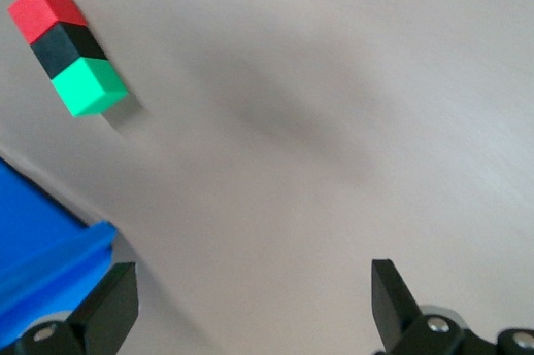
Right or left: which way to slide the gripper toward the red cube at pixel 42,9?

Left

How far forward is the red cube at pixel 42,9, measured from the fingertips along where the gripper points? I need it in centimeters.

About 17 centimeters

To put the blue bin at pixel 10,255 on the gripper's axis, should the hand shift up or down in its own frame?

Down

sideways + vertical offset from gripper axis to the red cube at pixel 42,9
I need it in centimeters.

Left by 18 centimeters, up by 13 centimeters

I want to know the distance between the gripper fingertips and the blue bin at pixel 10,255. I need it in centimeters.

About 22 centimeters

